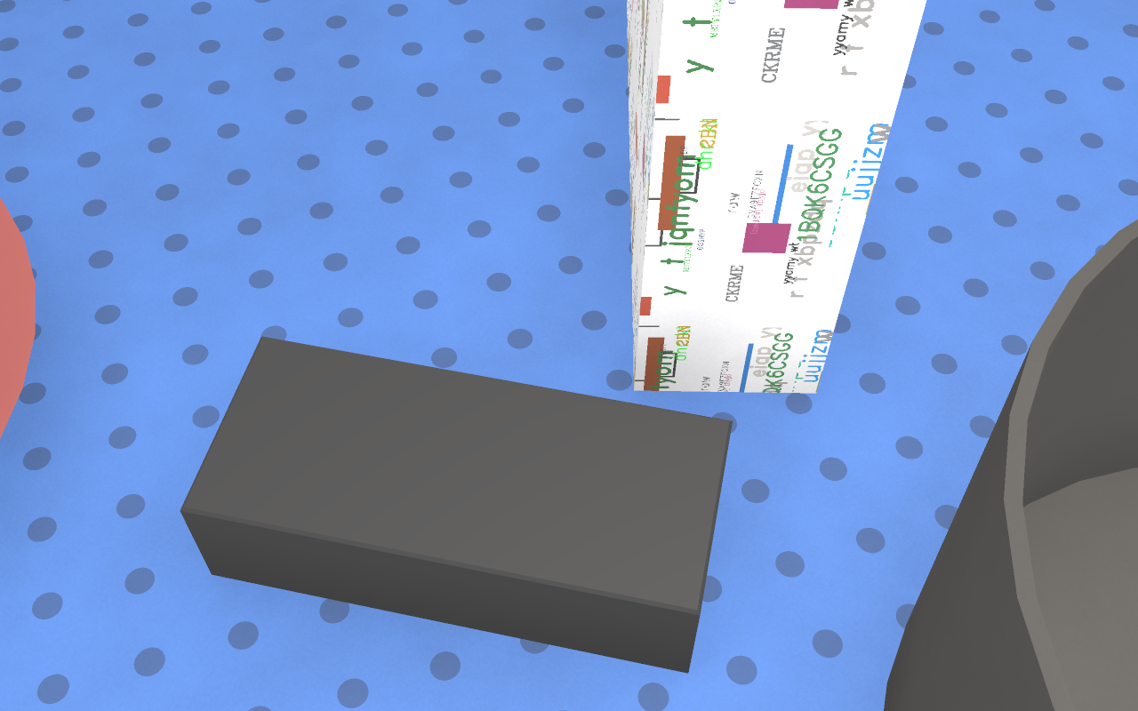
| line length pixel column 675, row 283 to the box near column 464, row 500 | 77 millimeters. |
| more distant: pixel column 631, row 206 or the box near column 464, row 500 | Pixel column 631, row 206. |
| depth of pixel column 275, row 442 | 303 millimeters. |
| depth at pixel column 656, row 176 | 286 millimeters. |
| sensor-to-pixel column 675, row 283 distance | 316 millimeters. |
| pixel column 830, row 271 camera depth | 311 millimeters. |
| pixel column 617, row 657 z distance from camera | 304 millimeters. |
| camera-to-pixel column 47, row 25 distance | 453 millimeters. |
